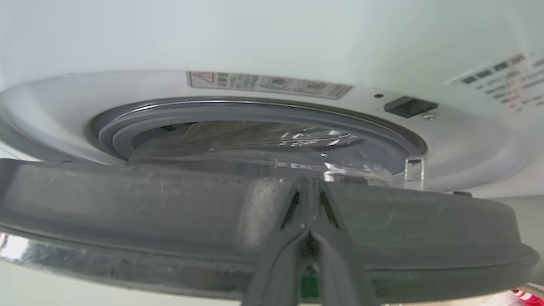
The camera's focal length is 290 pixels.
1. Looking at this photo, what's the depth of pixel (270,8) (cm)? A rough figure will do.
8
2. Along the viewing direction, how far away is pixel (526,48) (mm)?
81
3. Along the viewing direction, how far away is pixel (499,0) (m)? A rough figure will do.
0.06
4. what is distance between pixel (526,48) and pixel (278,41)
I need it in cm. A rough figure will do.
8
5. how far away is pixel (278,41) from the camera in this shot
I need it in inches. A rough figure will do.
4
